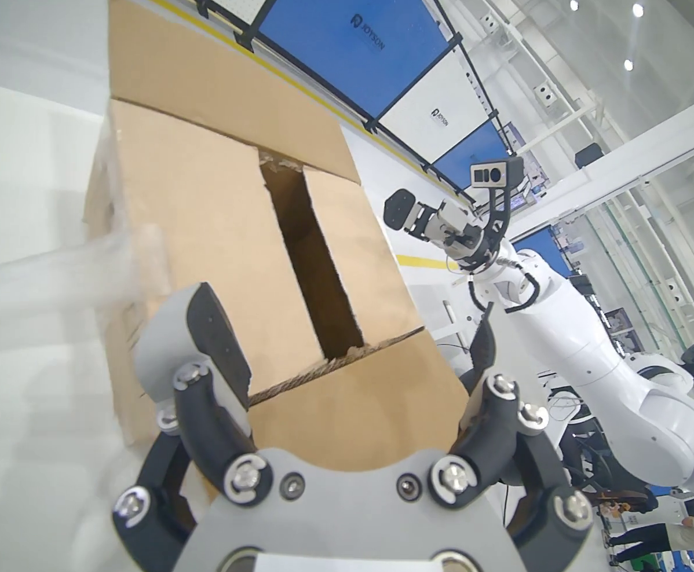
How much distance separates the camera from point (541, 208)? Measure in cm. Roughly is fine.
Roughly 526 cm.

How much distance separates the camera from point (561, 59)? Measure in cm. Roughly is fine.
Roughly 450 cm.

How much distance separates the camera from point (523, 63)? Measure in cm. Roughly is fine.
Roughly 473 cm.

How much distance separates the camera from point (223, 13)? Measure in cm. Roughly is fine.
Roughly 170 cm.

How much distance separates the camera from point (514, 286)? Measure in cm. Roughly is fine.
Roughly 41 cm.

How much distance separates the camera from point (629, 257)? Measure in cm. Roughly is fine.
Roughly 531 cm.

